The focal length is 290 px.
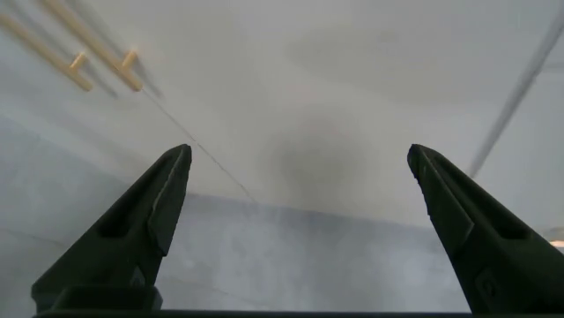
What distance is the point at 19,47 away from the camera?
1.204ft

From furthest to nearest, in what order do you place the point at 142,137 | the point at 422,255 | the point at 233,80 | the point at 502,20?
the point at 422,255, the point at 142,137, the point at 233,80, the point at 502,20

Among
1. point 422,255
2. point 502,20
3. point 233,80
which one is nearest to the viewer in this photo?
point 502,20

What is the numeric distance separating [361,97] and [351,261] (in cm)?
55.0

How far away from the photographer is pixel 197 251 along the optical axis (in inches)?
34.74

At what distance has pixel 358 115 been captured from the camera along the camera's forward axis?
1.032 feet

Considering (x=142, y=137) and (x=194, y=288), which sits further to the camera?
(x=194, y=288)

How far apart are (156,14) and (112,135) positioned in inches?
14.75

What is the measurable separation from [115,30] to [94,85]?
14.6cm

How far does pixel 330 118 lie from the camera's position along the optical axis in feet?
1.097

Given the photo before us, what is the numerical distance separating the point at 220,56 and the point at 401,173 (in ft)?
0.935

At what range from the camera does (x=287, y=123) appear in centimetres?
36.4

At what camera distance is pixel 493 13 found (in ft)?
0.621

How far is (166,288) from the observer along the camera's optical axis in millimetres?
866

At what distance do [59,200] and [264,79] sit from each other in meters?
0.714

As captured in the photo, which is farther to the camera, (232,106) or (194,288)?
(194,288)

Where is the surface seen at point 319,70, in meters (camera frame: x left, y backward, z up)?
(-0.037, -0.273, 0.083)

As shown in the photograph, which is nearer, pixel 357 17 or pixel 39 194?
pixel 357 17

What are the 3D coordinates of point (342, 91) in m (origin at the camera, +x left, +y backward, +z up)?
(-0.062, -0.289, 0.067)

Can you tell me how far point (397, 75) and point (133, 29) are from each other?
256 millimetres

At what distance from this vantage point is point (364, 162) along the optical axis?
404 millimetres

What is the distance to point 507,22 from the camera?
0.192m

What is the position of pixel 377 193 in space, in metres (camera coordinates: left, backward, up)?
(-0.164, -0.489, -0.060)
